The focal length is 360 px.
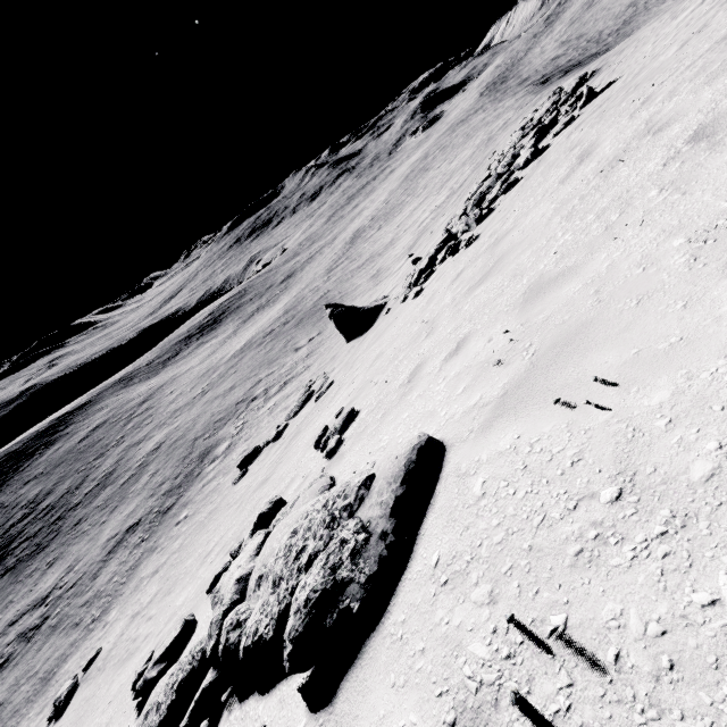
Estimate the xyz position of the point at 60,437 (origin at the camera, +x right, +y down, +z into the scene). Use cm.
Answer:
(-3818, 938, 4584)

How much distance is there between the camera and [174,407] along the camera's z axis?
3266 centimetres

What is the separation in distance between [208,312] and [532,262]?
243ft

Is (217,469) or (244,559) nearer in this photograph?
(244,559)

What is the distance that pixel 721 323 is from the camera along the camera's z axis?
1962mm

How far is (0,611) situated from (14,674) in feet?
27.7

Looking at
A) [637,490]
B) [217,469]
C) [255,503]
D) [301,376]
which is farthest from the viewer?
[301,376]

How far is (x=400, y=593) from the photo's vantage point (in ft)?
8.14

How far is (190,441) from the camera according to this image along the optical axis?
957 inches

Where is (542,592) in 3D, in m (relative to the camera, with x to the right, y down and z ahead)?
(0.83, 1.06, 1.68)

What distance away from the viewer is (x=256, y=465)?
14.4m

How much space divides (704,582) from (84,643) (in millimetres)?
20711

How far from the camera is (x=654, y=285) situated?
2.64 m

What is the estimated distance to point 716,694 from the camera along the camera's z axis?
3.48 feet

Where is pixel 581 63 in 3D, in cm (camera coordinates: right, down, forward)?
(2551, -3523, 4262)

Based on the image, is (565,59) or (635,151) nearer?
(635,151)

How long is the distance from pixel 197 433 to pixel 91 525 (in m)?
9.24

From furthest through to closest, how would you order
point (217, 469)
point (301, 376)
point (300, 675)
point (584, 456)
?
point (301, 376)
point (217, 469)
point (300, 675)
point (584, 456)

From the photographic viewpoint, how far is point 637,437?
1.87 metres

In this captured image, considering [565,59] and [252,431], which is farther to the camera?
[565,59]

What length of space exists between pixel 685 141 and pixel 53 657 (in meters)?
25.5

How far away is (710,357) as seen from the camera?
187cm

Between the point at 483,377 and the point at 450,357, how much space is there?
1.31 meters
